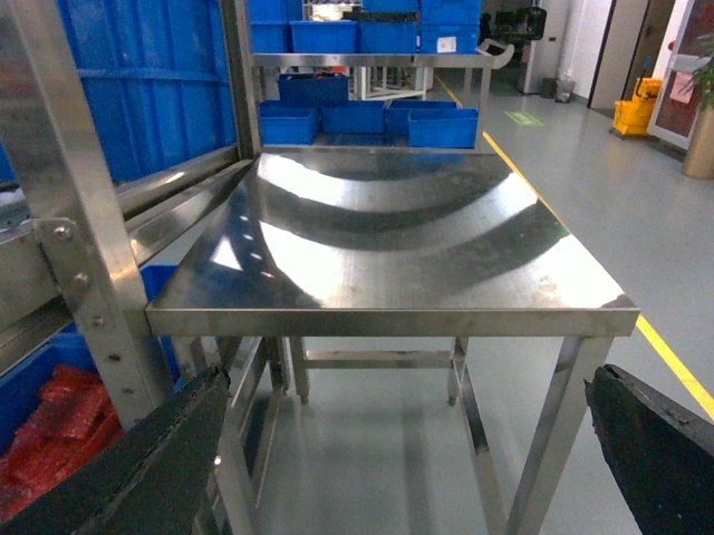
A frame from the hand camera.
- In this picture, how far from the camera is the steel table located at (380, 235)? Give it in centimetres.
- That's 65.8 cm.
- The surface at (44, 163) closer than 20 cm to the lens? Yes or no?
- No.
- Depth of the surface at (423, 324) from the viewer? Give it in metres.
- That's 0.494 m.
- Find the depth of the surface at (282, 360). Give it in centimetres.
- About 133.1 cm.
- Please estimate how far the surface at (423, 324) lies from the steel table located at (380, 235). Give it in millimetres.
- Estimated: 204 mm.
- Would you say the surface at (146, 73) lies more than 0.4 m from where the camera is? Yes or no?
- Yes.
